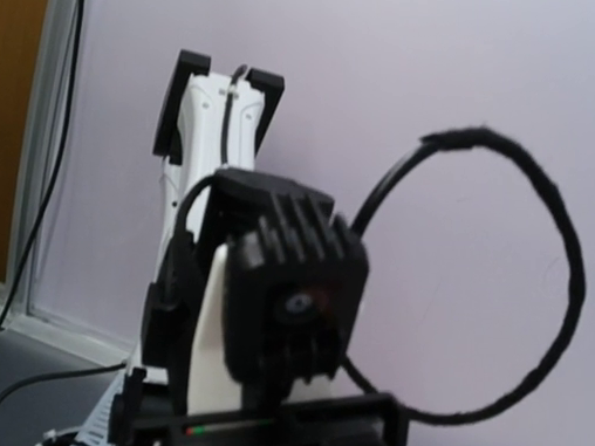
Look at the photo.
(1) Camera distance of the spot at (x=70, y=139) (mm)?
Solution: 682 mm
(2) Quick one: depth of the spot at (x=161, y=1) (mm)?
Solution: 615 mm
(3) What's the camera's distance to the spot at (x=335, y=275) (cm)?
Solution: 14.8 cm
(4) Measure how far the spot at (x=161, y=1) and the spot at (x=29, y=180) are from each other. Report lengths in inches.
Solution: 10.3 in
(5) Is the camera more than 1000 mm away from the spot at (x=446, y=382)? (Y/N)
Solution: N
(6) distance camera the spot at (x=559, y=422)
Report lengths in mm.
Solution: 737 mm
